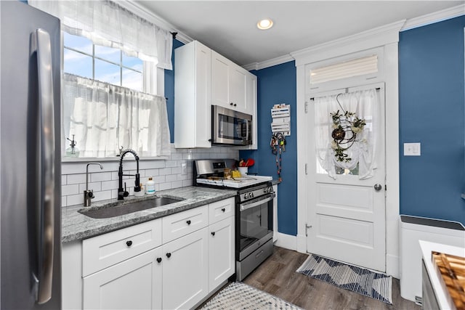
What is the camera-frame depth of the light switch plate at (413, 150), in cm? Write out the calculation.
Edges: (403, 149), (420, 149)
True span across the view ≈ 17.5 cm
Span in the image = 420 − 403 = 17 px
Focal length ≈ 220 px
Depth = focal length × true span / span in the image = 220 × 17.5 / 17 = 226.5 cm
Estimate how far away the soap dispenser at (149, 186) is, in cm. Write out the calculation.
Edges: (149, 176), (151, 194)
True span across the view ≈ 15.7 cm
Span in the image = √((151 − 149)² + (194 − 176)²) = 18 px
Depth = focal length × true span / span in the image = 220 × 15.7 / 18 = 191.9 cm
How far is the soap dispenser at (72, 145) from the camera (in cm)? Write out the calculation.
Edges: (72, 134), (75, 156)
True span across the view ≈ 16.2 cm
Span in the image = √((75 − 72)² + (156 − 134)²) = 22 px
Depth = focal length × true span / span in the image = 220 × 16.2 / 22 = 162.0 cm
